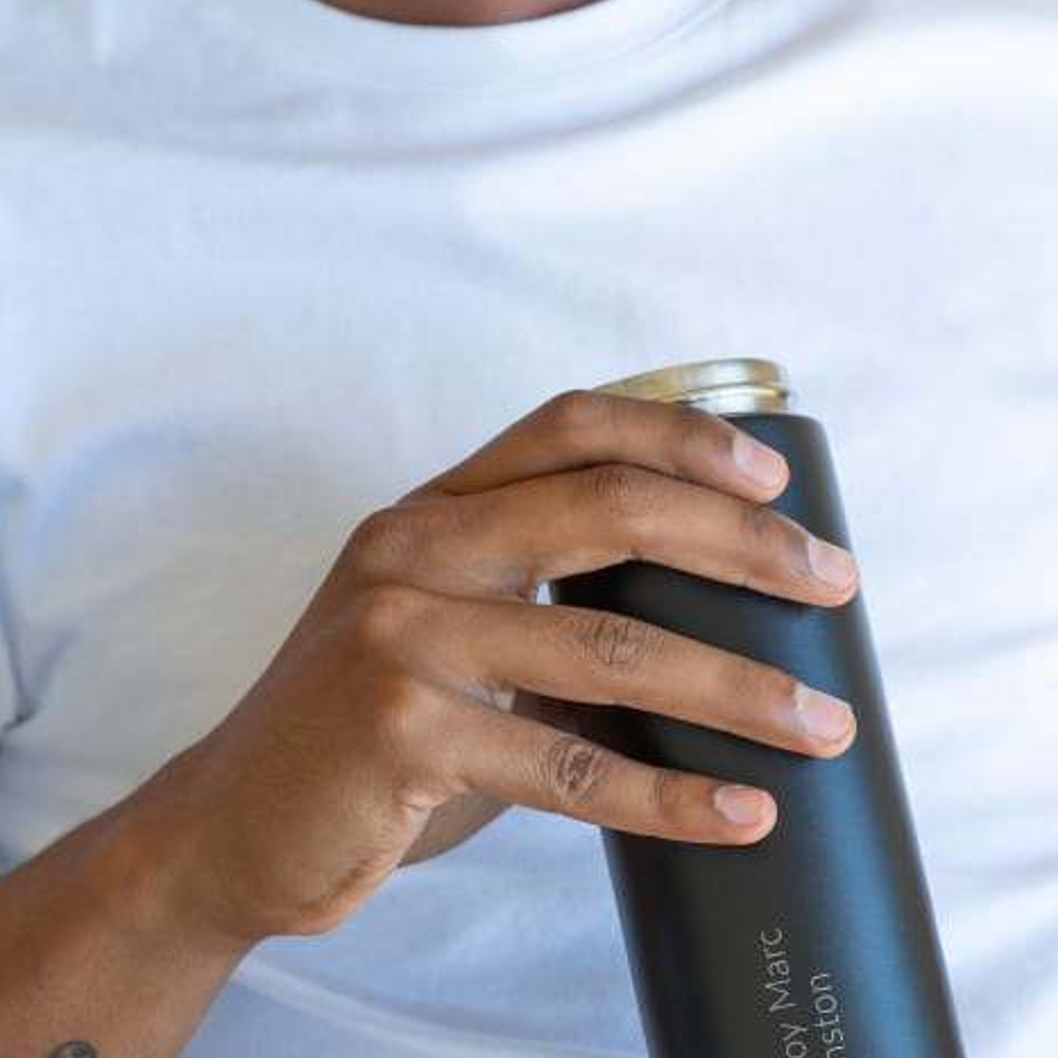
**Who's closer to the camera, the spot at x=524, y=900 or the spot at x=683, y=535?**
That's the spot at x=683, y=535.

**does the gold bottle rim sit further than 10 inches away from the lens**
yes

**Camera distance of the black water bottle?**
Estimated at 35.4 inches.

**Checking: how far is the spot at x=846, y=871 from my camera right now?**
Close to 35.6 inches.

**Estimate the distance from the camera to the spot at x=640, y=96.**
The depth is 42.1 inches.

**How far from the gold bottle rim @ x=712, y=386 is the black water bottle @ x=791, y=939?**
About 4.9 inches.

